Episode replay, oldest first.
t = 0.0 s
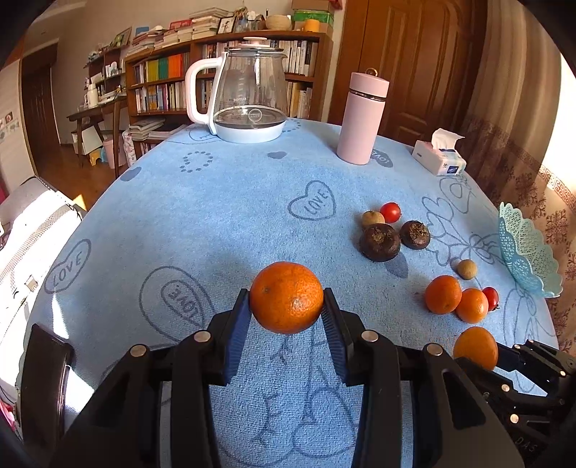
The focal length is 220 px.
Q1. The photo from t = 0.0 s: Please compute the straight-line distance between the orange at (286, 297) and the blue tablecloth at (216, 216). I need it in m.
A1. 0.160 m.

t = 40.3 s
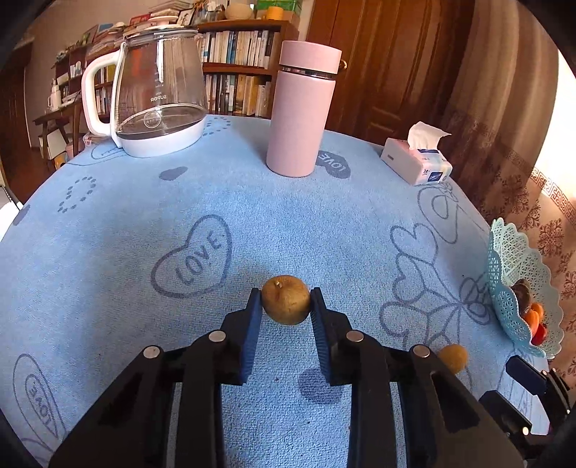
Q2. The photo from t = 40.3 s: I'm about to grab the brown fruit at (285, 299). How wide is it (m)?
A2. 0.026 m.

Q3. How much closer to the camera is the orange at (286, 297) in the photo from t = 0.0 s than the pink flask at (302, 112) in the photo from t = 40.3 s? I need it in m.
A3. 0.105 m.

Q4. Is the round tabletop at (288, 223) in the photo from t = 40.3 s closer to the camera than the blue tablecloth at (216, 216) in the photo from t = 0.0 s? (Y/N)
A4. Y.

